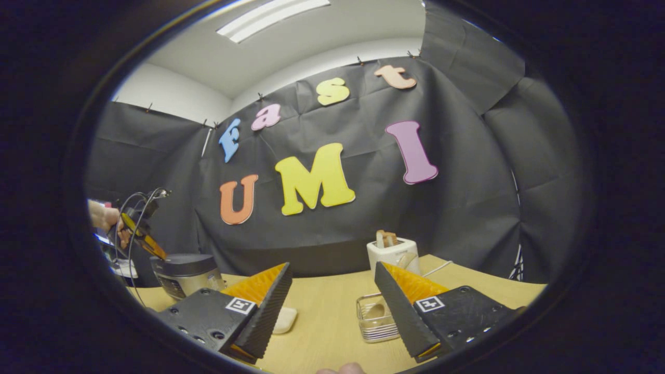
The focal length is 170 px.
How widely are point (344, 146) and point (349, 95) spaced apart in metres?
0.399

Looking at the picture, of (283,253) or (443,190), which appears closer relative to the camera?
(443,190)

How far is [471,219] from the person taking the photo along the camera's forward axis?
0.566 m

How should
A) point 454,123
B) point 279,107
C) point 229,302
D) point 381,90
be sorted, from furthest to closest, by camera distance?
point 279,107, point 381,90, point 454,123, point 229,302

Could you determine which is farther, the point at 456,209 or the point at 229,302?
the point at 456,209

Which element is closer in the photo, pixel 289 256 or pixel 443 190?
pixel 443 190

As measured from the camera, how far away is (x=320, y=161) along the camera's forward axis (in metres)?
0.793

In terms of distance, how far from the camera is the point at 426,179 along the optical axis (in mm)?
633

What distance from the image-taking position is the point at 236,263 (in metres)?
0.875

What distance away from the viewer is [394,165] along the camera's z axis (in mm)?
678

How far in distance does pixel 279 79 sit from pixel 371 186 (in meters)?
2.084

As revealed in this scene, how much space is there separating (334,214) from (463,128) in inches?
30.99

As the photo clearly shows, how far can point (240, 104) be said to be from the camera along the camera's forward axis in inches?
68.91

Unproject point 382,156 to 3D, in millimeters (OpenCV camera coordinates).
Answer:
(229, -229, 700)

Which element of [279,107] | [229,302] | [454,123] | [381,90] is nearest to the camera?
[229,302]

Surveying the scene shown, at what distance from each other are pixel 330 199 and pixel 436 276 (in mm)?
563

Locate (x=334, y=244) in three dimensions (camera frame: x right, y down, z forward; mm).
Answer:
(20, 205, 728)

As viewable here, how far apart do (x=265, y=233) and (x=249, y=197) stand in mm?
263

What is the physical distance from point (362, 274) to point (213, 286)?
1.958ft

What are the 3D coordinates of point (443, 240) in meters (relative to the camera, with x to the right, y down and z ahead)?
(0.506, 0.191, 0.620)

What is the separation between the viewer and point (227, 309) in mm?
60

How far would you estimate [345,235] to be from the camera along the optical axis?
0.719 meters

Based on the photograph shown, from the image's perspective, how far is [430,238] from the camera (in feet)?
2.117
